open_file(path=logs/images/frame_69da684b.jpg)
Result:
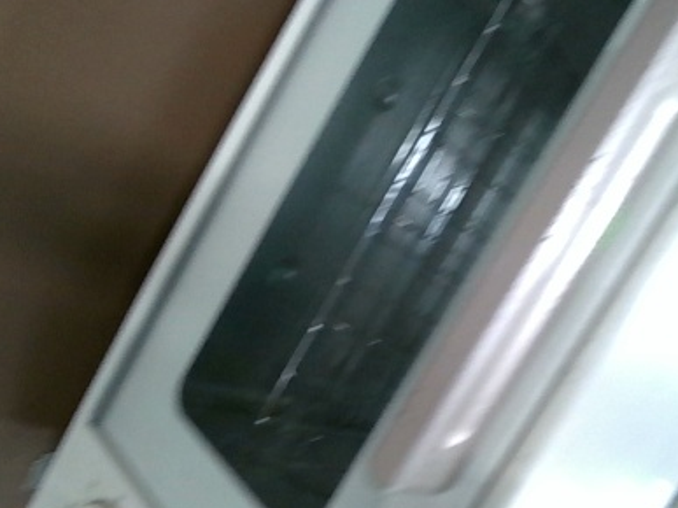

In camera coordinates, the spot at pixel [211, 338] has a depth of 10.4 in.
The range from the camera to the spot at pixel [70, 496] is 11.0 in.
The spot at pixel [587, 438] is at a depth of 7.3 in.
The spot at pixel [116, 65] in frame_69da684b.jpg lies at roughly 10.7 in from the camera.
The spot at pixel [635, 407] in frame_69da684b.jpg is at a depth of 7.9 in.
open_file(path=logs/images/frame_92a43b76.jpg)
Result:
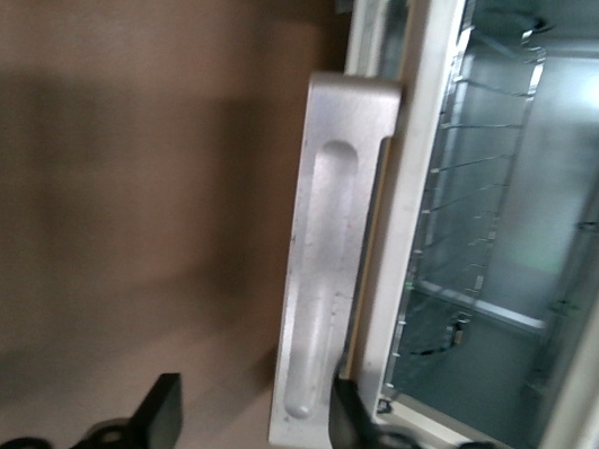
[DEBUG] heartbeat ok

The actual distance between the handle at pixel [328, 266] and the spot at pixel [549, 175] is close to 11.6 in.
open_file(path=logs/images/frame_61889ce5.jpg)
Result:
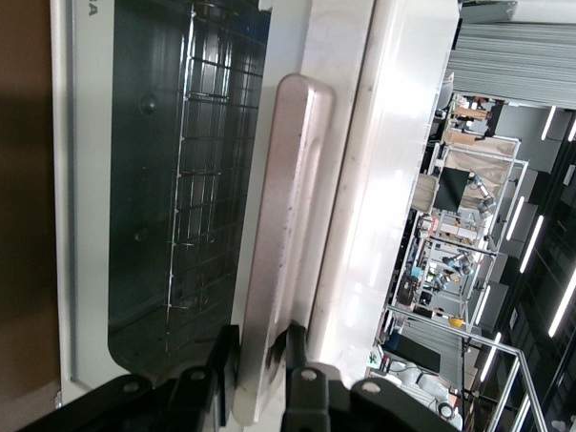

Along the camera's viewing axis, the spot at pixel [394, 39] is 5.0 in out.
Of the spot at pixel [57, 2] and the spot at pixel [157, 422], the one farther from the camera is the spot at pixel [57, 2].
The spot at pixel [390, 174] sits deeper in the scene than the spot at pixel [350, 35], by 2.3 in.
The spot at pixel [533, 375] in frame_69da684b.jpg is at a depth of 6.7 in.
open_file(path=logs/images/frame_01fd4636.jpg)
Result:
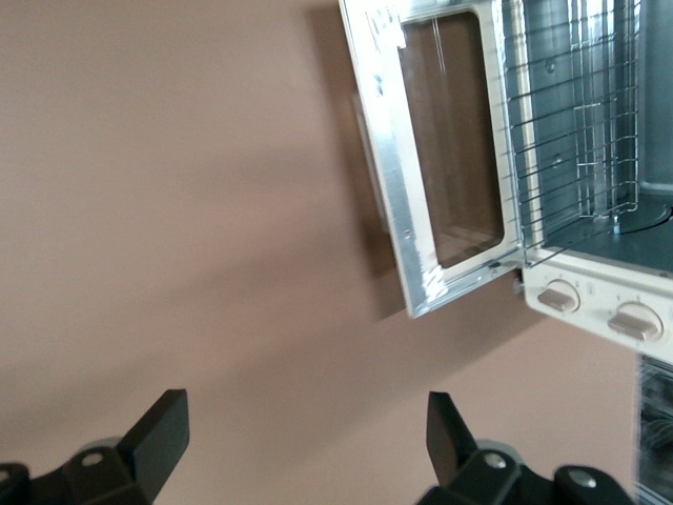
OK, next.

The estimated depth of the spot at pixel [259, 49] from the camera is 12.6 in.
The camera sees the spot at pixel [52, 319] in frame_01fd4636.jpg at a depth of 11.6 in.
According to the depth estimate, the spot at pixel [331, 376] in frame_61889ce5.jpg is 4.3 in from the camera.
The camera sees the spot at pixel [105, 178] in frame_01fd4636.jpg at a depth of 11.5 in.
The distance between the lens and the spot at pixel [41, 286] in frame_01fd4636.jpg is 11.3 in.
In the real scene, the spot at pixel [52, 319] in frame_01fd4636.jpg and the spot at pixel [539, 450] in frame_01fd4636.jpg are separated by 25.5 in, point to point.
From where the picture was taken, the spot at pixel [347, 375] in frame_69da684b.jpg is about 9.6 in away.
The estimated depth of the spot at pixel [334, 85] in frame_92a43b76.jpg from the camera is 5.6 in.
